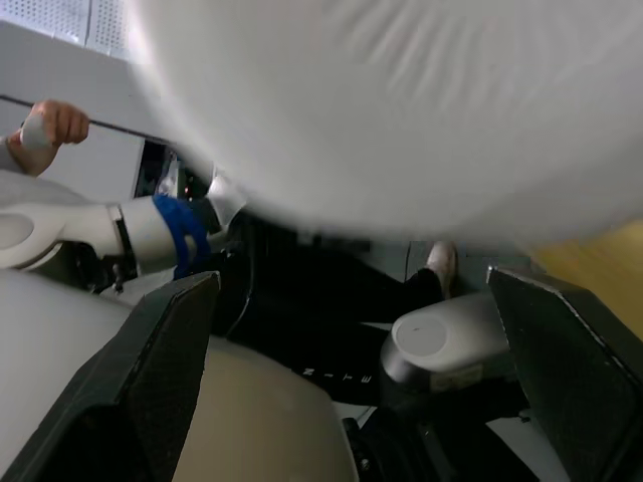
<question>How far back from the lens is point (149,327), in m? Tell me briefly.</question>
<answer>The z-distance from the camera to point (149,327) is 0.071 m.</answer>
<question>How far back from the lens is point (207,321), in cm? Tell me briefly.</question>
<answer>Point (207,321) sits 9.7 cm from the camera.</answer>
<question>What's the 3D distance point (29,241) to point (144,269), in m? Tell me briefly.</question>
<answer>Point (144,269) lies at a distance from point (29,241) of about 0.084 m.</answer>
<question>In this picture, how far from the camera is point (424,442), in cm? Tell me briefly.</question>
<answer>Measured from the camera, point (424,442) is 31.6 cm away.</answer>
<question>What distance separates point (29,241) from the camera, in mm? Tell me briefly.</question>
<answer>Point (29,241) is at a depth of 278 mm.</answer>
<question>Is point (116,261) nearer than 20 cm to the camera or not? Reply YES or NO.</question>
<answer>NO</answer>
